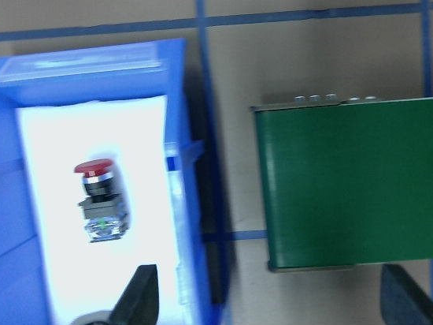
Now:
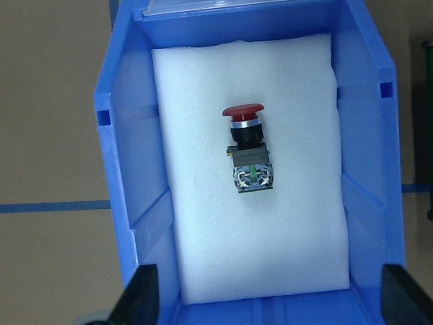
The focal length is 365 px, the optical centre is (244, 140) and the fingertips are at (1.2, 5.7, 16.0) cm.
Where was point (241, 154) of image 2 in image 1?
[91, 207]
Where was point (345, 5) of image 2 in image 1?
[169, 75]
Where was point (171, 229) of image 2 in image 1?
[38, 272]
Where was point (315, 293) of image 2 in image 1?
out of view
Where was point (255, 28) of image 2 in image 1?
[105, 91]
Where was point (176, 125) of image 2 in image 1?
[40, 178]
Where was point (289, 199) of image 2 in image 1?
[138, 248]
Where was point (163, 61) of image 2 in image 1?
[26, 118]
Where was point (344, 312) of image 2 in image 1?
out of view
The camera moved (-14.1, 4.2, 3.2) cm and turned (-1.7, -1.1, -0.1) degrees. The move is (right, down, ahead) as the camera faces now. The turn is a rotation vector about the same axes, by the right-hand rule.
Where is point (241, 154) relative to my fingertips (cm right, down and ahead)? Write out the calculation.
In image 1: (91, 207)
Lens distortion: small
Without the rotation = (91, 207) rotated by (1.7, 1.1, 0.1) degrees = (100, 195)
Shift in x = 100 - 241 = -141 px
Pixels from centre = 100 - 244 = -144 px
Depth = (focal length * move right - pixels from centre * move ahead) / shift = (365 * (-14.1) - (-144) * 3.2) / (-141) = (-5146.5 - (-460.8)) / (-141) = -4685.7 / (-141) = 33.2 cm
Right of the camera = (x - centre x) * depth / focal length = (241 - 244) * 33.2 / 365 = -0.3 cm
Down from the camera = (y - centre y) * depth / focal length = (154 - 140) * 33.2 / 365 = 1.3 cm
From the fingertips = (right, down, depth) - fingertips = (-0.3, 1.3, 33.2) - (1.2, 5.7, 16.0) = (-1.5, -4.4, 17.2) cm
Between the fingers? no
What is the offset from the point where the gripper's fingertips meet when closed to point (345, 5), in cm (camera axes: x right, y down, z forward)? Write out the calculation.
In image 1: (169, 75)
Lens distortion: small
Without the rotation = (169, 75) rotated by (1.7, 1.1, 0.1) degrees = (176, 64)
Shift in x = 176 - 345 = -169 px
Pixels from centre = 176 - 244 = -68 px
Depth = (focal length * move right - pixels from centre * move ahead) / shift = (365 * (-14.1) - (-68) * 3.2) / (-169) = (-5146.5 - (-217.6)) / (-169) = -4928.9 / (-169) = 29.2 cm
Right of the camera = (x - centre x) * depth / focal length = (345 - 244) * 29.2 / 365 = 8.1 cm
Down from the camera = (y - centre y) * depth / focal length = (5 - 140) * 29.2 / 365 = -10.8 cm
From the fingertips = (right, down, depth) - fingertips = (8.1, -10.8, 29.2) - (1.2, 5.7, 16.0) = (6.9, -16.5, 13.2) cm
Between the fingers? no
